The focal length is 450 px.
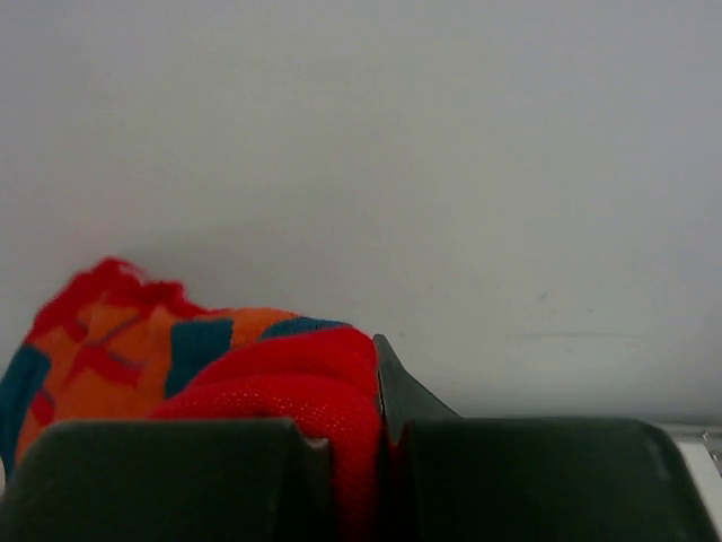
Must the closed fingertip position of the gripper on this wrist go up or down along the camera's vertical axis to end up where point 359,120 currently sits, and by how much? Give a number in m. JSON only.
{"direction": "up", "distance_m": 0.162}

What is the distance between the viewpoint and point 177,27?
354mm

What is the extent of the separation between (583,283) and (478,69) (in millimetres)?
266

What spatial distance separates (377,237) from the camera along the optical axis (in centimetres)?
47.8

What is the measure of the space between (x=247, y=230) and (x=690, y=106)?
42.6 cm

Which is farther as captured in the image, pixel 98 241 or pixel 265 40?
pixel 98 241

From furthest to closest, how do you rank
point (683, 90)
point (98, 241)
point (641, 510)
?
1. point (98, 241)
2. point (683, 90)
3. point (641, 510)

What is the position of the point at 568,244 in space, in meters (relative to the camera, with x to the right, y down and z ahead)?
(0.211, -0.031, 0.462)

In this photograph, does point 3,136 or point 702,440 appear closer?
point 3,136

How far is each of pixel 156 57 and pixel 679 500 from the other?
0.440 meters

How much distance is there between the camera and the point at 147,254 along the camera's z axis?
1.655 ft

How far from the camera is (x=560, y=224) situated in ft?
1.471

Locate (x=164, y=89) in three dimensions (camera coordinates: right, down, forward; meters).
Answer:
(-0.178, -0.161, 0.386)

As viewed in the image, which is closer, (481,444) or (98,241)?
(481,444)

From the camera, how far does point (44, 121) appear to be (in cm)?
40.6

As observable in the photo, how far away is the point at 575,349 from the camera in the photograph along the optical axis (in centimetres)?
55.7

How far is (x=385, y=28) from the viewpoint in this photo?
1.154 feet

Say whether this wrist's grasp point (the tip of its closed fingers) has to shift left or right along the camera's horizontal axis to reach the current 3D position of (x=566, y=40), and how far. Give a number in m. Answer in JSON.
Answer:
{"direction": "right", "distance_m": 0.158}

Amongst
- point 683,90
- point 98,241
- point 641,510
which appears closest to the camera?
point 641,510

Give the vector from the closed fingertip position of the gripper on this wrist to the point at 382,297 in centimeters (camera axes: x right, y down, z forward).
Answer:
(2.2, 0.5, 38.2)

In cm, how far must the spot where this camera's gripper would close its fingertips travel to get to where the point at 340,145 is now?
30.3

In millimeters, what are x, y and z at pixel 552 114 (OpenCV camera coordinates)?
(160, -137, 380)

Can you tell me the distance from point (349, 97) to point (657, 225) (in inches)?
12.87

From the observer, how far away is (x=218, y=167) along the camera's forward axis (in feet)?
1.420

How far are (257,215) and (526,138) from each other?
0.898 feet

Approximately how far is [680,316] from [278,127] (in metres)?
0.493

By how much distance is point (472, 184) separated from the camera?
43.1 cm
